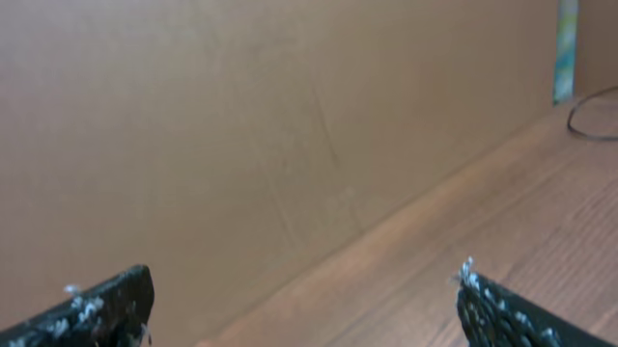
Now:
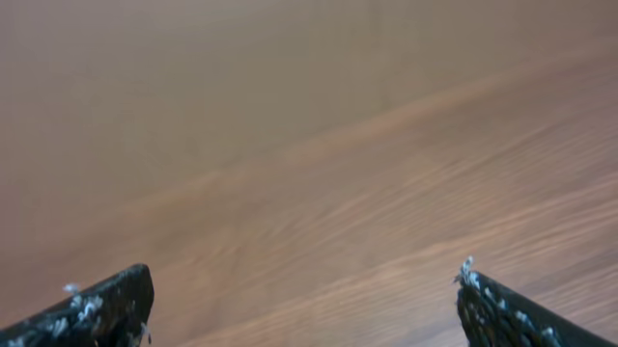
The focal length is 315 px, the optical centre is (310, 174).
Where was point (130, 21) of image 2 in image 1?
[94, 227]
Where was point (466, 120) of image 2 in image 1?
[437, 250]
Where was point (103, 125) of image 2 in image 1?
hidden
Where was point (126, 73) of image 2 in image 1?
[93, 276]
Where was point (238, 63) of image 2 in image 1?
[214, 233]
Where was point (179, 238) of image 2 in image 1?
out of view
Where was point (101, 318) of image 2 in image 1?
on the gripper
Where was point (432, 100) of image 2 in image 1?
[397, 216]
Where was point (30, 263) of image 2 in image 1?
out of view
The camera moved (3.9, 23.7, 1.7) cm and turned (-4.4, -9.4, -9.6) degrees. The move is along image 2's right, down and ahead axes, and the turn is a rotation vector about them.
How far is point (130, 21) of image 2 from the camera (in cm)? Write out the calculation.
In image 1: (94, 227)
Lens distortion: small
Corrected for the turn = (94, 227) rotated by (4.4, 9.4, 9.6) degrees = (160, 170)
Shift in y = 170 - 21 = 149 px
Pixels from centre = 170 - 174 = -4 px
Depth = (focal length * move down - pixels from centre * move ahead) / shift = (315 * 23.7 - (-4) * 1.7) / 149 = (7465.5 - (-6.8)) / 149 = 7472.3 / 149 = 50.1 cm
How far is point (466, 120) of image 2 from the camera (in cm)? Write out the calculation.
In image 1: (437, 250)
Lens distortion: small
Corrected for the turn = (437, 250) rotated by (4.4, 9.4, 9.6) degrees = (485, 256)
Shift in y = 256 - 120 = 136 px
Pixels from centre = 256 - 174 = 82 px
Depth = (focal length * move down - pixels from centre * move ahead) / shift = (315 * 23.7 - 82 * 1.7) / 136 = (7465.5 - 139.4) / 136 = 7326.1 / 136 = 53.9 cm
